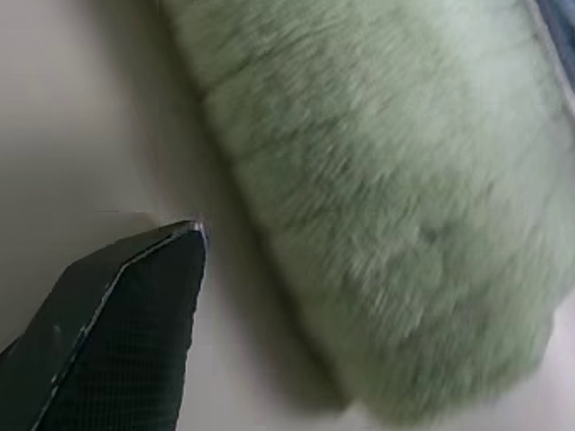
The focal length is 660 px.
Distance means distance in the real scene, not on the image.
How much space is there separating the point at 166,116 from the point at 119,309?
38 millimetres

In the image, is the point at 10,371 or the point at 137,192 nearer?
the point at 10,371

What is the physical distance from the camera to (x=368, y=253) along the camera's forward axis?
10.5cm

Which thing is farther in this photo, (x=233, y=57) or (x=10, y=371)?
(x=233, y=57)

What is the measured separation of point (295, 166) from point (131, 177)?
0.94 inches

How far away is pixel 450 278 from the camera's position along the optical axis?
4.49 inches

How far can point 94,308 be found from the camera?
7.0 centimetres

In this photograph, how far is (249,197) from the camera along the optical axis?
10.5cm

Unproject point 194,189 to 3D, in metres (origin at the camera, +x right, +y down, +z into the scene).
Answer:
(-0.014, -0.004, 0.102)

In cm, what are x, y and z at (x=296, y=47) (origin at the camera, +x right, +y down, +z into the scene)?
(0.2, -2.6, 10.2)

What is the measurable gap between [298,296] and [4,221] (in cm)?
4.6

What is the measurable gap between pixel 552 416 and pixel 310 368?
119 mm

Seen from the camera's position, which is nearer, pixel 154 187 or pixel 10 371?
pixel 10 371

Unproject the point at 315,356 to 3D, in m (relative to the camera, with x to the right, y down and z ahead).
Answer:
(0.005, 0.023, 0.108)

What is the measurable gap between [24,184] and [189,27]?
3.5 cm

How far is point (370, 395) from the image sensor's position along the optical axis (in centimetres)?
11.2

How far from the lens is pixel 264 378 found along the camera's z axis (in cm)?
10.4

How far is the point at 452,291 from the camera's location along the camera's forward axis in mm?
114

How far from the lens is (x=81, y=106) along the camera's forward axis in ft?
0.311

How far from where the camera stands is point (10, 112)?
0.086 m

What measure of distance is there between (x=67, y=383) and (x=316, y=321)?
0.051 meters
